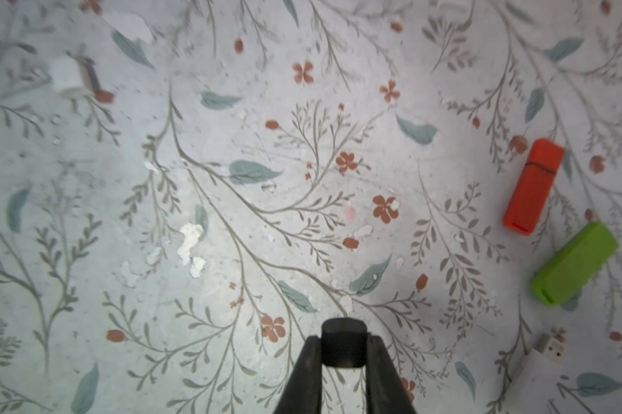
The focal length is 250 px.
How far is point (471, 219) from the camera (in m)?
0.155
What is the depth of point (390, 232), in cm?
15.3
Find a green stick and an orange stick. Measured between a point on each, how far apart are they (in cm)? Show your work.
Green stick: pixel (574, 265), depth: about 14.8 cm
Orange stick: pixel (533, 187), depth: about 14.9 cm
Offset in the image plane: about 5.0 cm
Depth offset = 14.9 - 14.8 = 0.1 cm
Total distance = sqrt(offset in the image plane^2 + depth offset^2) = sqrt(5.0^2 + 0.1^2) = 5.0 cm
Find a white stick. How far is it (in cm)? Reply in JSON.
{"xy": [533, 364], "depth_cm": 14.7}
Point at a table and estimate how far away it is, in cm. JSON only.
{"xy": [223, 209], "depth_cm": 14.9}
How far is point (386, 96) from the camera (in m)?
0.155
